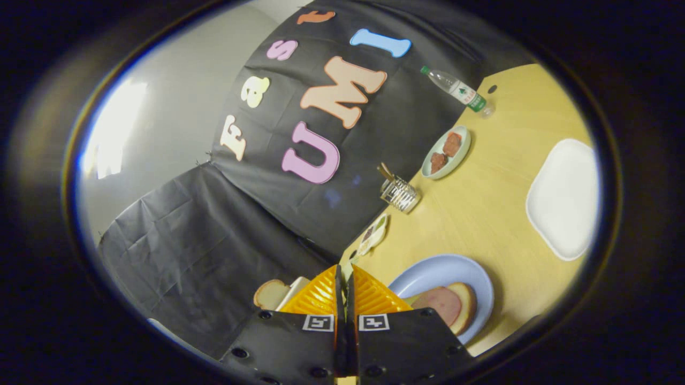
Question: In this picture, how far from the camera is the spot at pixel (x=225, y=122)?
Answer: 94.9 centimetres

Question: Checking: how far is the spot at pixel (x=299, y=196) from my camera right now?
Answer: 99.5 centimetres

Question: What's the length of the vector from the spot at pixel (x=340, y=226) to the spot at pixel (x=465, y=263)?
Answer: 85.6 centimetres

